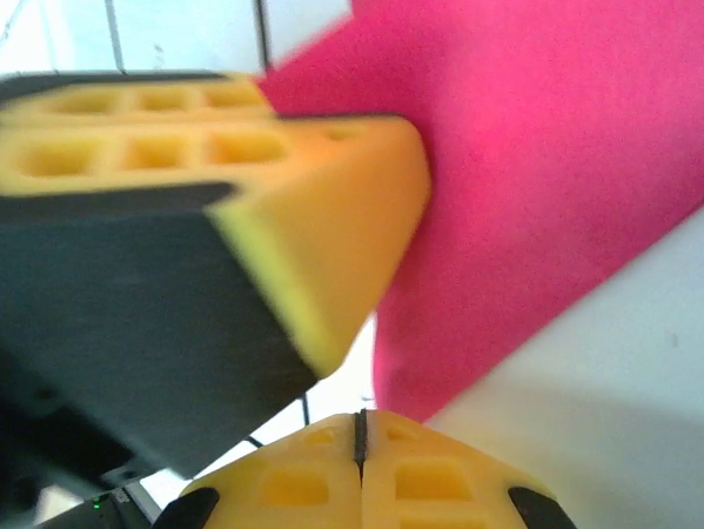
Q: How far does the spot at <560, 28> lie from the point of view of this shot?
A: 0.060 m.
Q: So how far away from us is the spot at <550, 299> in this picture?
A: 0.071 m.
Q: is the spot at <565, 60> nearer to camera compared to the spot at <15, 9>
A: Yes.
